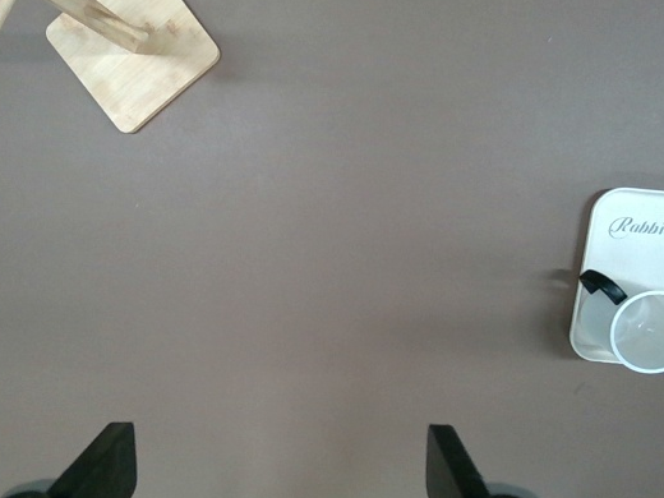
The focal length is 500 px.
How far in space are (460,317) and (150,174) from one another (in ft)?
1.441

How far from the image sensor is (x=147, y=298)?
25.49 inches

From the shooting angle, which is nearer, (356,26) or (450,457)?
(450,457)

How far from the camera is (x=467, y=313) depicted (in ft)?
2.107

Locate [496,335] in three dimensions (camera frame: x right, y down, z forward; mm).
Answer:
(212, 112, 645)

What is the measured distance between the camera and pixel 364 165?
0.622m

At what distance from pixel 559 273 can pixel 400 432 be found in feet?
0.961

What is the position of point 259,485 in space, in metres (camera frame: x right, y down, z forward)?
(-0.101, 0.333, 0.678)

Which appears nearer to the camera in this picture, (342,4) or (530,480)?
(342,4)

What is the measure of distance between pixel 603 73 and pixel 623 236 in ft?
0.651

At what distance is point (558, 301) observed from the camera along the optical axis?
639 mm

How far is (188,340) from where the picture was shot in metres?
0.653

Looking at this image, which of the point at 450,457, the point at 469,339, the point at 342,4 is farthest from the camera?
the point at 469,339

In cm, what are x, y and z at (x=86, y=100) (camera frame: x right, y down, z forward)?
(-31.2, -18.9, 61.7)

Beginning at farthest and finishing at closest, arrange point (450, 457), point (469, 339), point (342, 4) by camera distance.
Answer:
point (469, 339), point (342, 4), point (450, 457)

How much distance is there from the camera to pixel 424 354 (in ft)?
2.133

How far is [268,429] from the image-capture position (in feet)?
2.190

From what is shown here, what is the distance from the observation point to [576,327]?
63.4cm

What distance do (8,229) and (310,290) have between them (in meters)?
0.412

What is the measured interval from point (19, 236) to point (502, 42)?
66.1 cm

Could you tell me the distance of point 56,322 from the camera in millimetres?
654

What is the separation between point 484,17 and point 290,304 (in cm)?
42.1

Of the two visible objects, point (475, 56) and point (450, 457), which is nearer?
point (450, 457)
